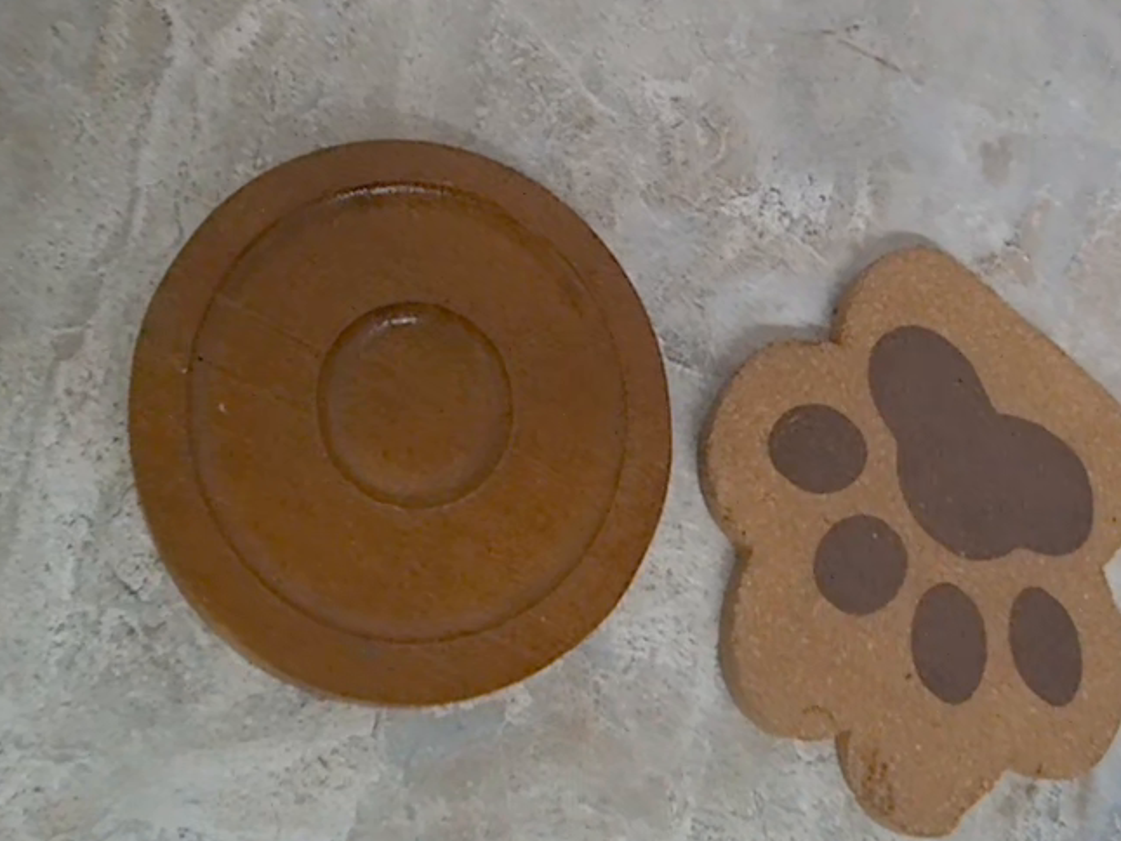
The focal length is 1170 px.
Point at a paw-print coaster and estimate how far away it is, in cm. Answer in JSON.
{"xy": [922, 456], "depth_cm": 27.9}
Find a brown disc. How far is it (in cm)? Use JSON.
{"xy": [400, 405], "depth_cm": 24.0}
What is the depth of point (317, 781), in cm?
22.0
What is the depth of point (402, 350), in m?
0.243
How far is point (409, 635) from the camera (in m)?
0.225
